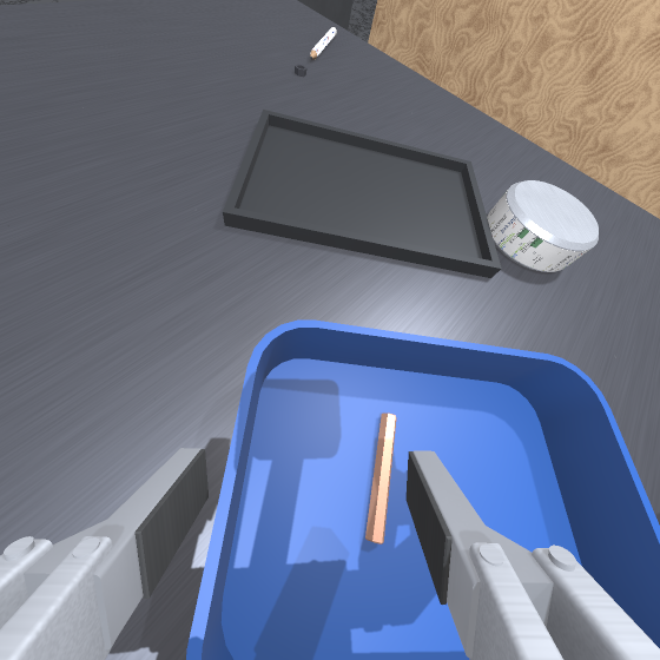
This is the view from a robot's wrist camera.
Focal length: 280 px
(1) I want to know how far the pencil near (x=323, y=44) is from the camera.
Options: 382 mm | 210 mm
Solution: 382 mm
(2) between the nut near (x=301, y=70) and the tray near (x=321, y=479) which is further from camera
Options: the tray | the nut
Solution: the nut
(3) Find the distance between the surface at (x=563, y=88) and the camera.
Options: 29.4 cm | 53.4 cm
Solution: 53.4 cm
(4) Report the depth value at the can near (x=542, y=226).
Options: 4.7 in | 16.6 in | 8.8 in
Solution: 8.8 in
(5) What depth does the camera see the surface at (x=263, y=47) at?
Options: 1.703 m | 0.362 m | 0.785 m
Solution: 0.362 m
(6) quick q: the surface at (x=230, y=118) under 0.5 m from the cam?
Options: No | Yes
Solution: Yes
